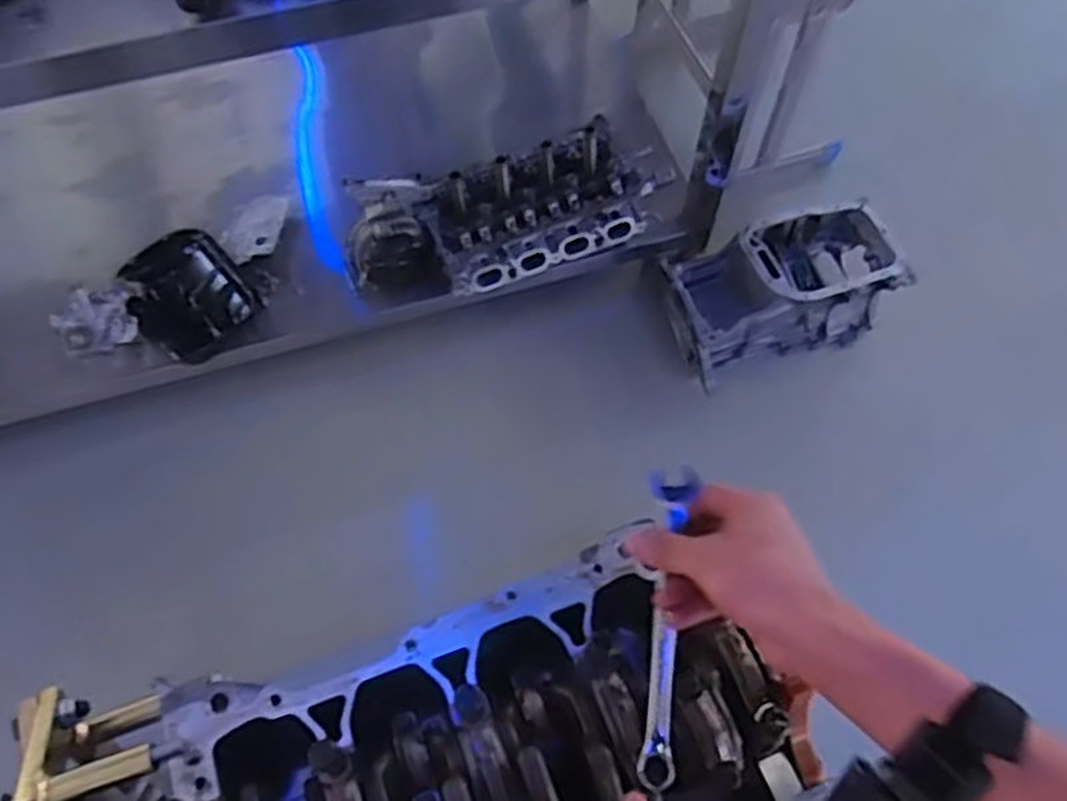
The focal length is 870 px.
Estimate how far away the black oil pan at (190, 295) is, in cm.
160.3
